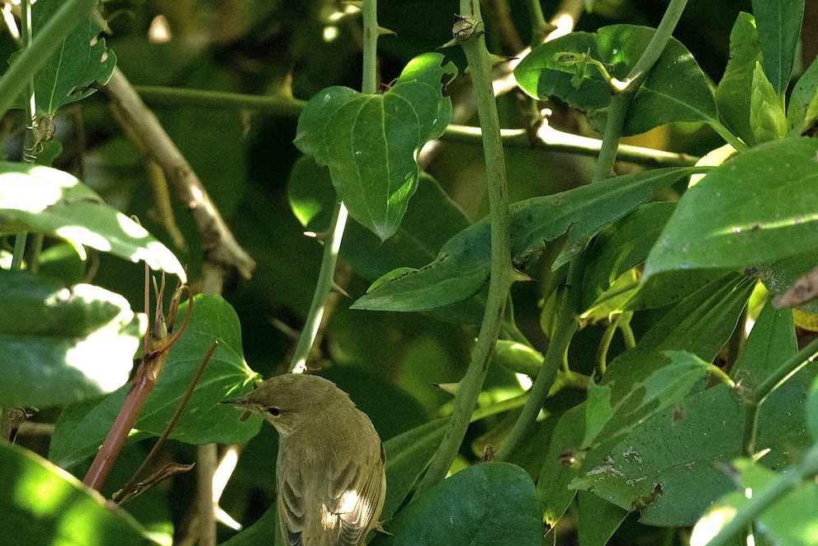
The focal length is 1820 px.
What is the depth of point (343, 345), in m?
0.915
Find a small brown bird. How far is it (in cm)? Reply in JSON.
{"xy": [323, 491], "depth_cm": 84.9}
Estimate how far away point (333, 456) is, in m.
0.868
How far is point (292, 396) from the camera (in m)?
0.881
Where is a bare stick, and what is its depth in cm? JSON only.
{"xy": [178, 174], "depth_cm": 80.8}
